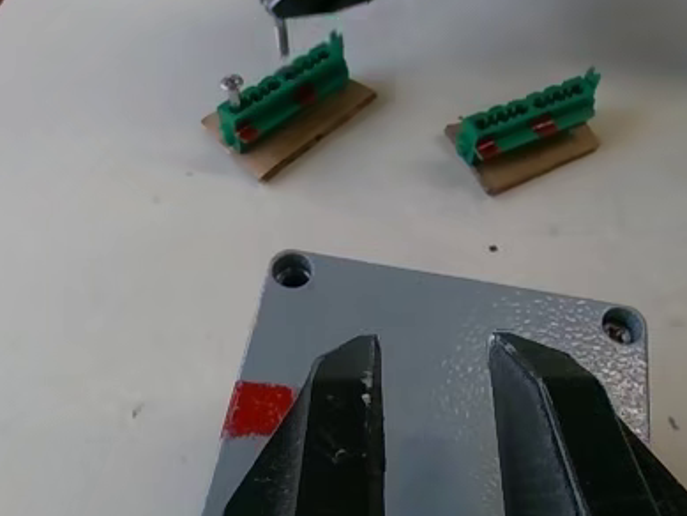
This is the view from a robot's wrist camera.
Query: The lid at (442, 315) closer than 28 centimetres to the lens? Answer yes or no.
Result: Yes
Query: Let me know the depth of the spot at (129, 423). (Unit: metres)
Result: 0.171 metres
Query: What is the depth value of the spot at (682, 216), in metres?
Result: 0.212 metres
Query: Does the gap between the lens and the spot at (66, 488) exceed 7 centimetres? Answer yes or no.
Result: Yes
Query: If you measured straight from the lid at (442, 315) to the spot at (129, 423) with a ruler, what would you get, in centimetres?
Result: 8.8 centimetres
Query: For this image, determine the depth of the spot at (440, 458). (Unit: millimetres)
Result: 110 millimetres
